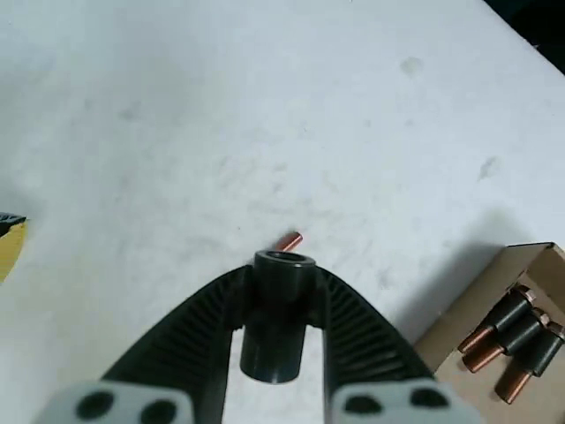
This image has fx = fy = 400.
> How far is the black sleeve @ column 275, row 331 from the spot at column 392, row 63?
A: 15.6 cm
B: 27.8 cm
B: 27.8 cm
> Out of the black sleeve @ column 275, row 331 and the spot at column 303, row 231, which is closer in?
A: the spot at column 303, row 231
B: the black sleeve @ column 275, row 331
B: the black sleeve @ column 275, row 331
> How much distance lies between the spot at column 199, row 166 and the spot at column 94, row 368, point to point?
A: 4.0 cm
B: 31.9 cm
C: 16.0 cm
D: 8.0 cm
C: 16.0 cm
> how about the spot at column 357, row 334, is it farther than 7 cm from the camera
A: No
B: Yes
B: Yes
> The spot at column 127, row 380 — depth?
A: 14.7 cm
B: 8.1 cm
B: 8.1 cm
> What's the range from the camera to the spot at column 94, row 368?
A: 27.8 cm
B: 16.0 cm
A: 27.8 cm
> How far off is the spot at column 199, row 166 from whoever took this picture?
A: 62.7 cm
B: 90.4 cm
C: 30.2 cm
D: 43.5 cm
C: 30.2 cm
